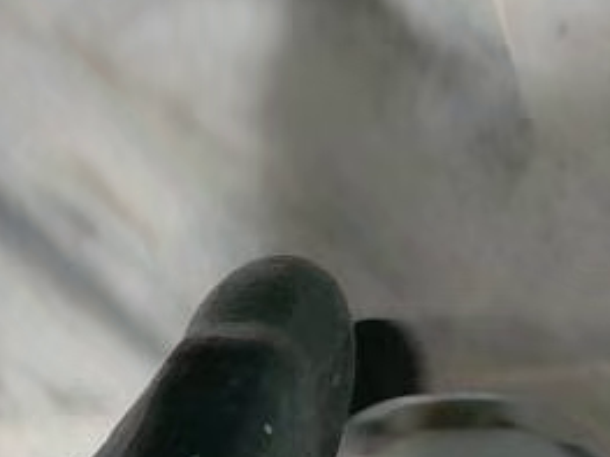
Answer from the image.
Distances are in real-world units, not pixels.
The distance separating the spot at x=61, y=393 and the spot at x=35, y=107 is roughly 19.7 centimeters.
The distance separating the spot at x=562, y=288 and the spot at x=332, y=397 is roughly 58.3 centimeters.
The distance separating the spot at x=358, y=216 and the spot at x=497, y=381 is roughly 15.1 centimeters.
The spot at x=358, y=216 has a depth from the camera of 66.0 centimeters.
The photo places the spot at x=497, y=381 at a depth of 64.8 centimeters.
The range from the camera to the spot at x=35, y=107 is 68.4 centimeters.
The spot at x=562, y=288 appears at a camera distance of 64.6 centimeters.
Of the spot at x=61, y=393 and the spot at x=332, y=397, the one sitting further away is the spot at x=61, y=393.
